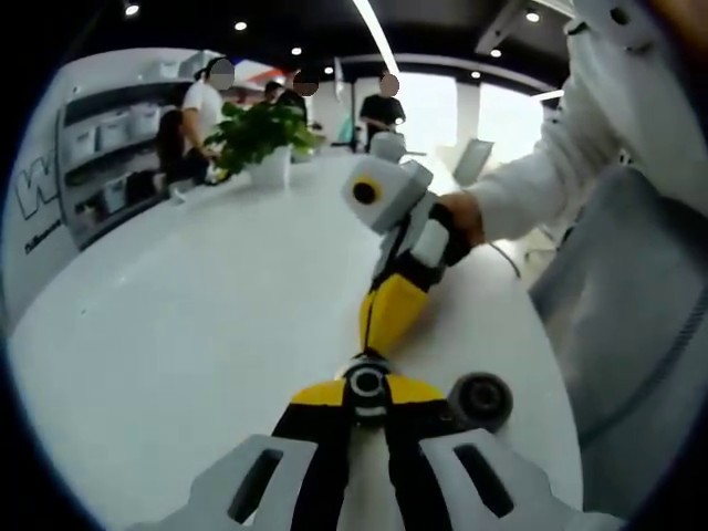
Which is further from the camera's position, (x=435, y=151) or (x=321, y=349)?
(x=435, y=151)

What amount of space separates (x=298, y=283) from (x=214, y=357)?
116 millimetres

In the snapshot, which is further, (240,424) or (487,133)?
(487,133)

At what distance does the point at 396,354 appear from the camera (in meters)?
0.165

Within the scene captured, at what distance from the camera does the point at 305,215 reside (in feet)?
1.407

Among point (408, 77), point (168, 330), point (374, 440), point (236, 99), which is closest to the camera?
point (374, 440)

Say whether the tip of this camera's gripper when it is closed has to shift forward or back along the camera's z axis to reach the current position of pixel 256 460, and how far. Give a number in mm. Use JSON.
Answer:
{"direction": "back", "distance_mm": 68}

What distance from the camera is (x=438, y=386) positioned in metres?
0.139

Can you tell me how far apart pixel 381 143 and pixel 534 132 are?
5.926 m

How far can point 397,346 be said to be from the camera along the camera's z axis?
0.559ft

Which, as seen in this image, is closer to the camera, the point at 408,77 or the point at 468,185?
the point at 468,185

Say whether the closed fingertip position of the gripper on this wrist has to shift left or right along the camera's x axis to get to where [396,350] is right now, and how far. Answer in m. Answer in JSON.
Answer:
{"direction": "right", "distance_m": 0.022}

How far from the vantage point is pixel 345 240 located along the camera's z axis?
0.328 metres

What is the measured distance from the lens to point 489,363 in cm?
15.1

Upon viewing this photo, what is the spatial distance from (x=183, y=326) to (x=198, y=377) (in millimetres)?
70

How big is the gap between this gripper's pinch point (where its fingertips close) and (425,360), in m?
0.061

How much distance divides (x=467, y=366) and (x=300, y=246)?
25.3 cm

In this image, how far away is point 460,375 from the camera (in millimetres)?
145

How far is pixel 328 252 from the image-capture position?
298 mm

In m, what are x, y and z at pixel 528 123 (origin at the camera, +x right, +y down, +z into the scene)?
(3.711, -3.298, 3.477)

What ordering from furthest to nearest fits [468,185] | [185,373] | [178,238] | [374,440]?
1. [468,185]
2. [178,238]
3. [185,373]
4. [374,440]

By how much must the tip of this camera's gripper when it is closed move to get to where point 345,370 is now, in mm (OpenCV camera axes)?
(-13, 0, 15)

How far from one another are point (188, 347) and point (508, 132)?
587.7cm

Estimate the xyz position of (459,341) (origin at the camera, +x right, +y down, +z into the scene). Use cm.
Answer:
(7.9, 5.7, 17.2)

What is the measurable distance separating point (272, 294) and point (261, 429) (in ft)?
0.451

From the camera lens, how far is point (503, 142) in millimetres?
3945

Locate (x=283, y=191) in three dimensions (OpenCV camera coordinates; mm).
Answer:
(-219, -221, 607)
